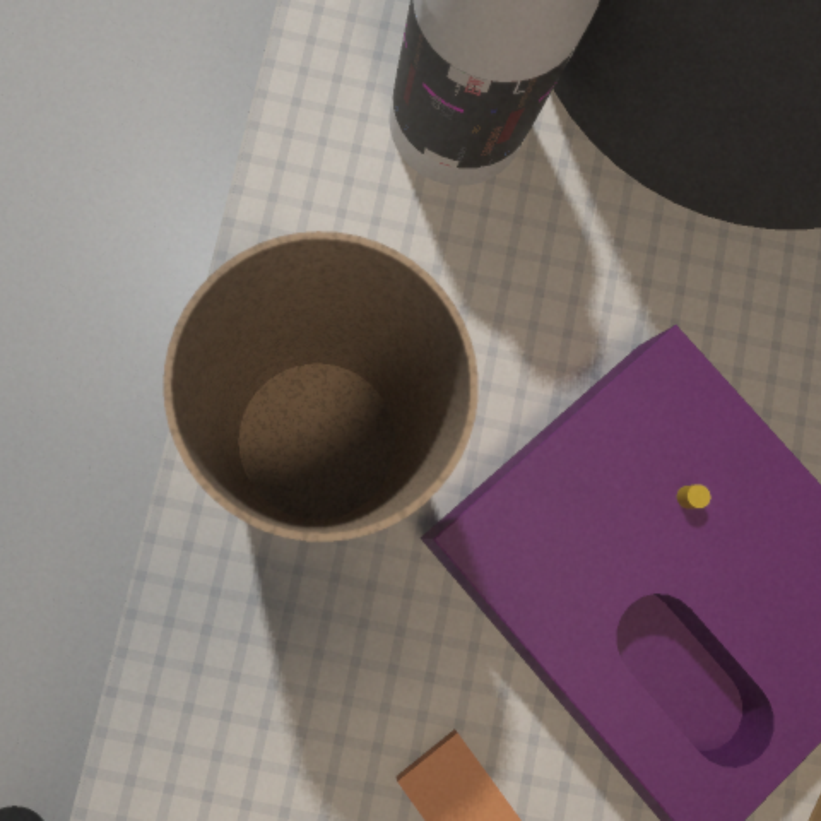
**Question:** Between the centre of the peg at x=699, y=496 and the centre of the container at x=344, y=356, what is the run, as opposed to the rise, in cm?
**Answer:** 12.3cm

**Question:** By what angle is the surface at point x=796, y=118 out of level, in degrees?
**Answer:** 87 deg

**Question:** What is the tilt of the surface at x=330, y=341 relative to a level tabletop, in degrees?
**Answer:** 86 deg

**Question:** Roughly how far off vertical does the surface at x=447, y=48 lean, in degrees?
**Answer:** 0 deg

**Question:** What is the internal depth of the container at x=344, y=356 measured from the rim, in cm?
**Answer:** 11.5cm

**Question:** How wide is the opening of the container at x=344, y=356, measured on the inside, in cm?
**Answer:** 6.5cm

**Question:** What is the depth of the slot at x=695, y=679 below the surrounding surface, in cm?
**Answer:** 1.9cm

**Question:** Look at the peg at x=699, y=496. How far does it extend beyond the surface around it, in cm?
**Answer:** 0.8cm

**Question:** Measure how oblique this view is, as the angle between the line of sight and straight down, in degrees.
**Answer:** 11 deg

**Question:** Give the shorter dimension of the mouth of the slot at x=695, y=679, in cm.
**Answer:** 2.9cm

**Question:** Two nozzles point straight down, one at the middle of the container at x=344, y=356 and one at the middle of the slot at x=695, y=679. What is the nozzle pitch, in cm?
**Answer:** 14.4cm

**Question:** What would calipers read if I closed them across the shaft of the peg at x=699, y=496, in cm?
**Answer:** 0.7cm

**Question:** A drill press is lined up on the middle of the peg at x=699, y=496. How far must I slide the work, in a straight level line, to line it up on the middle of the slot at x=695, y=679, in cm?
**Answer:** 5.8cm

